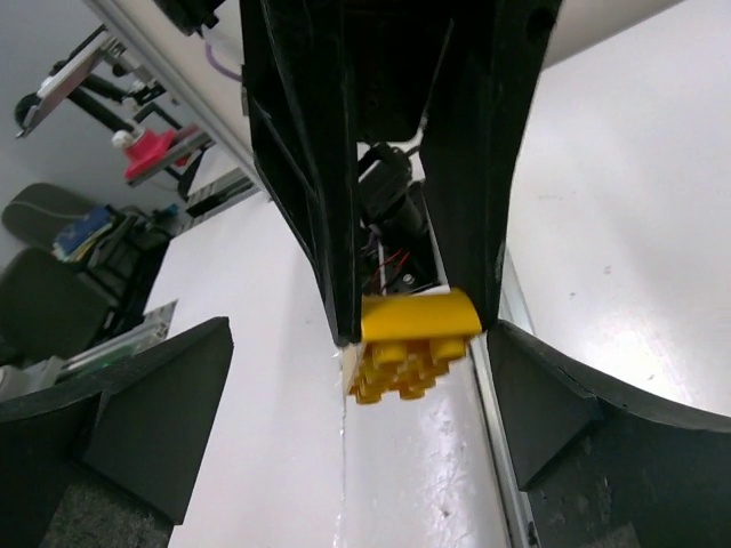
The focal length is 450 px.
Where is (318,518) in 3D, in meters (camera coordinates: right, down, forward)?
(-0.056, 0.241, 0.433)

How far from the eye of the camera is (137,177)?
137.7 cm

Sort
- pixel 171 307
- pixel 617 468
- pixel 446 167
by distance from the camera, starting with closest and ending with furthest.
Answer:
pixel 617 468 → pixel 446 167 → pixel 171 307

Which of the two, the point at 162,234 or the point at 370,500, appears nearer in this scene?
the point at 370,500

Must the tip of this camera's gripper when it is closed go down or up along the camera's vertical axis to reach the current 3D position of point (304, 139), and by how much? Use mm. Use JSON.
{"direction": "up", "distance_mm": 50}

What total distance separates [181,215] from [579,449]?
2973mm

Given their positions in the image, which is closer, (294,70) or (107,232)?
(294,70)

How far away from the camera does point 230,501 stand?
0.499 m

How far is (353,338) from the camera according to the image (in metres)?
0.116

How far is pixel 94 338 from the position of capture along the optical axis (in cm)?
198.0

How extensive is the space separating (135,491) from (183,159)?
1.441 meters

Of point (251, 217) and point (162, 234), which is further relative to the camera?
point (162, 234)

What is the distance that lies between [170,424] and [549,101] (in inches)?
25.92

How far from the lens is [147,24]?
64.6cm

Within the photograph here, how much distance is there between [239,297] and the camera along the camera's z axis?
2.381 feet

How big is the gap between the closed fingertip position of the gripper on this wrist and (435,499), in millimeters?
300

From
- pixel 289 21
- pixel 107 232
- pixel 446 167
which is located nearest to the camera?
pixel 289 21

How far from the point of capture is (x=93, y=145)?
2.374 meters

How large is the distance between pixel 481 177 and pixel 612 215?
0.416 m

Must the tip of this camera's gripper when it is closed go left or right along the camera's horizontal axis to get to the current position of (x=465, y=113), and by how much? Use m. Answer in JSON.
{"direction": "right", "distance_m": 0.030}

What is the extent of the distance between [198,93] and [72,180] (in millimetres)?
2314

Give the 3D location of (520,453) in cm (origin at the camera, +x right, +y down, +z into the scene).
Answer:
(3.7, 4.7, 11.5)

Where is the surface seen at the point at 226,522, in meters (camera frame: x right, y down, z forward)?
(-0.162, 0.274, 0.484)

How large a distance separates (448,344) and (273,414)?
1.548ft

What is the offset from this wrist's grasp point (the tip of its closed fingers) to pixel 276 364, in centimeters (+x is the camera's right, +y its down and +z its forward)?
(-12.4, 10.4, 43.9)

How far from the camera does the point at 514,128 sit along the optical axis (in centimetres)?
11.2

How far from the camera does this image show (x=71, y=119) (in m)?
2.259
